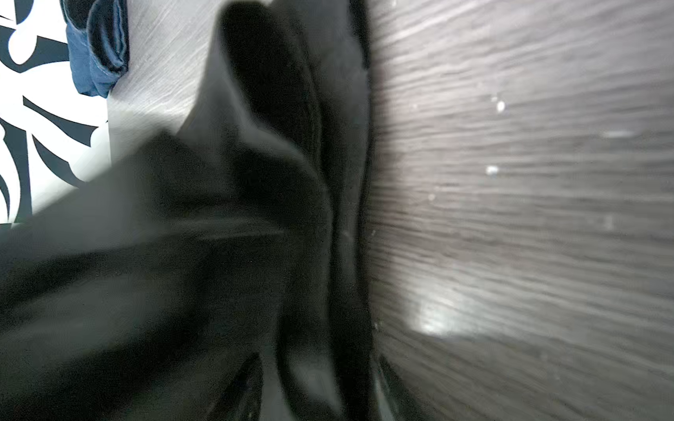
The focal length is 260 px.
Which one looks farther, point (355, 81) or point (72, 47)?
point (72, 47)

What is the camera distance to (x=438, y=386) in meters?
0.082

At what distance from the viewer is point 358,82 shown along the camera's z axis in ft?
0.296

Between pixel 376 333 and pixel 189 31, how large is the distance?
0.778ft

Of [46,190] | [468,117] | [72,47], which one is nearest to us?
[468,117]

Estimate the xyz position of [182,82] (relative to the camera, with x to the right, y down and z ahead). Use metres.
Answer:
(-0.131, -0.100, 0.216)

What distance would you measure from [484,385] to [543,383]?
0.54 inches

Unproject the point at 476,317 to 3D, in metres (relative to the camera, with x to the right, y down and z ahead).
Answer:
(0.038, 0.027, 0.074)

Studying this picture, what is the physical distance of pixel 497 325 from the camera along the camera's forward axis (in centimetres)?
7.0

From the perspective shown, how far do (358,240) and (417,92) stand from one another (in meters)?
0.049

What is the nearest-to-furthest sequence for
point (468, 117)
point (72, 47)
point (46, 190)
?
1. point (468, 117)
2. point (72, 47)
3. point (46, 190)

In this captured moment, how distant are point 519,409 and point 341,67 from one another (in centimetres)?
10.6

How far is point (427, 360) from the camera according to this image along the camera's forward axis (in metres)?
0.084

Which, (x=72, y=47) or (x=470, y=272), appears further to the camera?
(x=72, y=47)

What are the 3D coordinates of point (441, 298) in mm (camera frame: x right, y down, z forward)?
(31, 24, 80)

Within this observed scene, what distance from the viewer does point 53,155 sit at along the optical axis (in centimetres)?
49.6

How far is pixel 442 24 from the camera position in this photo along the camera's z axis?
7.5 cm

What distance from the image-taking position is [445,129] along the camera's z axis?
76 mm

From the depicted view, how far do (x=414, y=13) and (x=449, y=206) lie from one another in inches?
2.11

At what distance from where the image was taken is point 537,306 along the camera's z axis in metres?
0.065

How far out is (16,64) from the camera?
44.9cm

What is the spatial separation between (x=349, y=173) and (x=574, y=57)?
6.1 centimetres

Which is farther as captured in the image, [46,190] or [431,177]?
[46,190]
